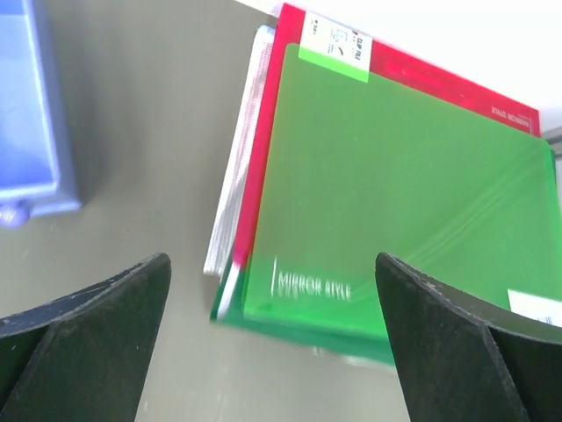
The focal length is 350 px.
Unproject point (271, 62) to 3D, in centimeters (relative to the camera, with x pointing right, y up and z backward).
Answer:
(-0.8, 12.9, -29.2)

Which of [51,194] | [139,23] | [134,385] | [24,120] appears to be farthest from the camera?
[139,23]

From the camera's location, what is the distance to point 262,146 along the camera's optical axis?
0.257 metres

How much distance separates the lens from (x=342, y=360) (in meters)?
0.324

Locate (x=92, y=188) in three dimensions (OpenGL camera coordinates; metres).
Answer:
(-0.156, 0.021, -0.284)

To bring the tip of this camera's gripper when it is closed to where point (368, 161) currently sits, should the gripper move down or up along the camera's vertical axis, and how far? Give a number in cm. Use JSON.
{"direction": "up", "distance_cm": 6.3}

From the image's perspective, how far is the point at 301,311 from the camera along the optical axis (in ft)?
0.725

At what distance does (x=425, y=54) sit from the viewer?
358mm

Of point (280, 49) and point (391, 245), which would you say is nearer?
point (391, 245)

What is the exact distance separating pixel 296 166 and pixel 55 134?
16.8 centimetres

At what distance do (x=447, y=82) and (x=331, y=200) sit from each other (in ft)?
0.672

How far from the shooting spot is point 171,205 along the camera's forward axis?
0.299 meters

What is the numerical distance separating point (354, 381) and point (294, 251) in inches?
6.80

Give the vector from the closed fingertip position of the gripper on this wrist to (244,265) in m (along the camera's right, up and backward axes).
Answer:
(-0.020, -0.014, -0.074)

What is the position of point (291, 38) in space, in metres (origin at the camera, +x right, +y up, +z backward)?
(0.010, 0.157, -0.306)

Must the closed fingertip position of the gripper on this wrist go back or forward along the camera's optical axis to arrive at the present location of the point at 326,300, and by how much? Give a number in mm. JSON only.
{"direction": "forward", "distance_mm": 80}

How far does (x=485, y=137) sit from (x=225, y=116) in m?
0.258

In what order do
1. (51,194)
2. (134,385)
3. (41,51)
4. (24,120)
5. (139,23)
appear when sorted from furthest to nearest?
(139,23)
(24,120)
(41,51)
(51,194)
(134,385)

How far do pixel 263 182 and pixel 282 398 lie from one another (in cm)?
19.7

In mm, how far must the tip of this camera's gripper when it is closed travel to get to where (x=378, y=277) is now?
46

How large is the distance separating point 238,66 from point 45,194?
0.206m

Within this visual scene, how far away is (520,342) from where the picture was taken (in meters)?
0.061

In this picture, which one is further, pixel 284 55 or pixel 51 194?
pixel 284 55

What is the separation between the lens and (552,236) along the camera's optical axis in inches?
12.90

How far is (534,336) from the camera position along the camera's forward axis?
6.6 cm

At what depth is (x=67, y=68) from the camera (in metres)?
0.288

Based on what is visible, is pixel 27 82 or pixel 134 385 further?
pixel 27 82
